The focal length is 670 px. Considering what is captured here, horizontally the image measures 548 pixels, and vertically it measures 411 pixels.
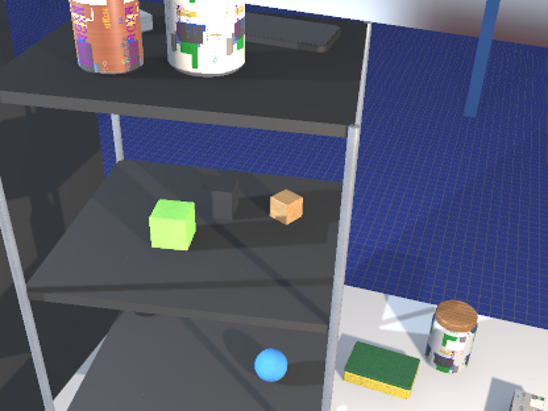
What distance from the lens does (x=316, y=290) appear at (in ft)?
2.127

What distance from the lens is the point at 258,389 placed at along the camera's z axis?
801mm

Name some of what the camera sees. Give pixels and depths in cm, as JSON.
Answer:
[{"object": "jar", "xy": [451, 336], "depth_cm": 106.2}, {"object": "ball", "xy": [270, 365], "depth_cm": 78.8}]

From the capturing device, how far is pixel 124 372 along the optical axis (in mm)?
822

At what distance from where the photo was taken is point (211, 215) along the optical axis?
0.753 meters

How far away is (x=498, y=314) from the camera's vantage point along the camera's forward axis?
2278 millimetres

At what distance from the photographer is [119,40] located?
54.6 cm

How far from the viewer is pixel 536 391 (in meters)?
1.077

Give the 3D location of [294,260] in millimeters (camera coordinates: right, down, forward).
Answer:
(22, 57, 690)

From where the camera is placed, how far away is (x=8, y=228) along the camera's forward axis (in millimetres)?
599
